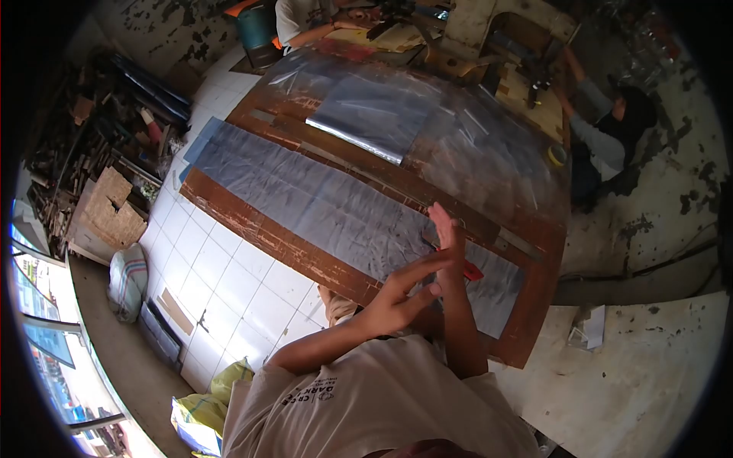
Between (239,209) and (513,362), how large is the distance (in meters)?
0.911

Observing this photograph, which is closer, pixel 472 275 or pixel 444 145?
pixel 472 275

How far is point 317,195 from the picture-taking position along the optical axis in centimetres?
59.3

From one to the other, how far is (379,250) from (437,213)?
18.5cm

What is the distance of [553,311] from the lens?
0.769m

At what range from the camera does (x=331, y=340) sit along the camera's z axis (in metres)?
0.334

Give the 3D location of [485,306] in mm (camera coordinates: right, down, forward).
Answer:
(277, 182, 541)

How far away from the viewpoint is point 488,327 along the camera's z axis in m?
0.531

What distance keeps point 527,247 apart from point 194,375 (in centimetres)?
276.6

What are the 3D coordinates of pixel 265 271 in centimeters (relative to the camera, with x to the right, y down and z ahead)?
(-82.6, 26.8, 160.4)

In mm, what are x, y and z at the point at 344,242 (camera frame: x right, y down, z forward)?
(-78, 18, 576)

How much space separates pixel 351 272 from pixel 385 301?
28.6cm

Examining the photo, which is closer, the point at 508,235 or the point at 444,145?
the point at 508,235

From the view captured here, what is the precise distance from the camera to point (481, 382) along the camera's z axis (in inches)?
13.29

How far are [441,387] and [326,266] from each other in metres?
0.402

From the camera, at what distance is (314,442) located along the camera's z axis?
0.514 feet

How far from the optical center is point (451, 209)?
599 mm

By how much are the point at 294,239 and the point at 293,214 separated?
2.55 inches

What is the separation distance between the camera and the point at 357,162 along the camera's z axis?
0.628 m

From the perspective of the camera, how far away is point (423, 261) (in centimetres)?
31.1
